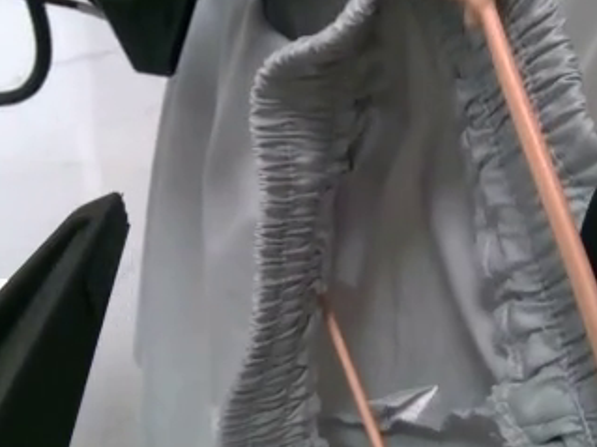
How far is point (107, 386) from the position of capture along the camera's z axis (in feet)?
3.922

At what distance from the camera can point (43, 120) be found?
5.383 ft

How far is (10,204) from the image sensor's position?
1.430m

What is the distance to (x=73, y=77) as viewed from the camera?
1.786 metres

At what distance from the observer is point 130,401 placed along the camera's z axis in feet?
3.868

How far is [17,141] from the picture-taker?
156.9cm

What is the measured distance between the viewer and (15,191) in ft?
4.786

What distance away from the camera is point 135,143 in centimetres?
165.4

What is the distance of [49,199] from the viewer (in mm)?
1467

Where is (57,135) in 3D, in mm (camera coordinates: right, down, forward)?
(-641, -234, 1614)
